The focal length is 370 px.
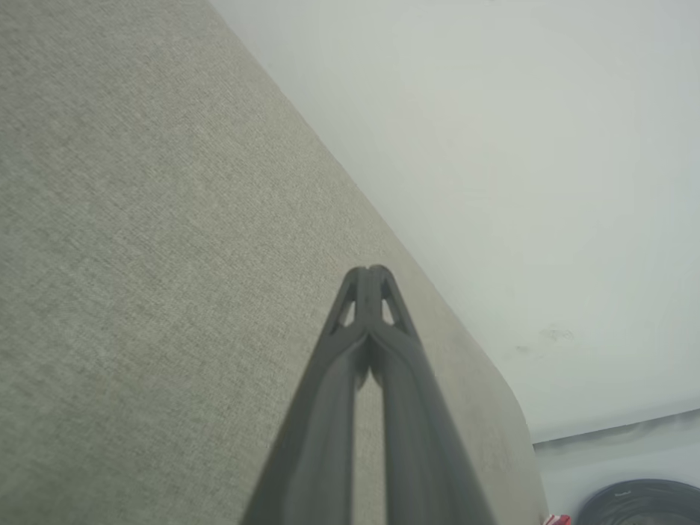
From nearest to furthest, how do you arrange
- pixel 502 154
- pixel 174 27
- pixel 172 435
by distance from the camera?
pixel 172 435 < pixel 174 27 < pixel 502 154

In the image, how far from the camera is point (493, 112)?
56.2 cm

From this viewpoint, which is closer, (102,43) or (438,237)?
(102,43)

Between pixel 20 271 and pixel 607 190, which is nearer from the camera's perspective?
pixel 20 271

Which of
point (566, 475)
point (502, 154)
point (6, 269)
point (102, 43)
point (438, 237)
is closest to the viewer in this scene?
point (6, 269)

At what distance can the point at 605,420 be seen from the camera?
1028 millimetres

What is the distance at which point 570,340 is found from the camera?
0.85m

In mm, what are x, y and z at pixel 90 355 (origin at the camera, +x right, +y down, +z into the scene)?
(-104, 37, 157)

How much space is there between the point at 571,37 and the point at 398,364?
0.61 m

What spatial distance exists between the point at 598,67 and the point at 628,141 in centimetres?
14.0

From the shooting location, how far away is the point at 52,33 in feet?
0.65

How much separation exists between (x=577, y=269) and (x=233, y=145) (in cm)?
72.1

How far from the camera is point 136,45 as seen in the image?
0.800ft

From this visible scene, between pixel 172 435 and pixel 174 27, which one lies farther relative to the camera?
pixel 174 27

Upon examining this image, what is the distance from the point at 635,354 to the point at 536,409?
325 millimetres

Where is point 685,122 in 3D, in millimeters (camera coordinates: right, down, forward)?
(537, -225, 519)

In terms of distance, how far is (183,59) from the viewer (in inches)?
10.93

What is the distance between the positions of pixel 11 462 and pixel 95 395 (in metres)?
0.03

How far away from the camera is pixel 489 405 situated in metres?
0.49

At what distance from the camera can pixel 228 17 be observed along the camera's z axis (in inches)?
21.29

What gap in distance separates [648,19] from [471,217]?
39.2 cm

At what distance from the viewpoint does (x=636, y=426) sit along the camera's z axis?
1024 millimetres

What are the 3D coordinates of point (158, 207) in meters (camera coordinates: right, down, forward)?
(-0.103, -0.030, 0.207)
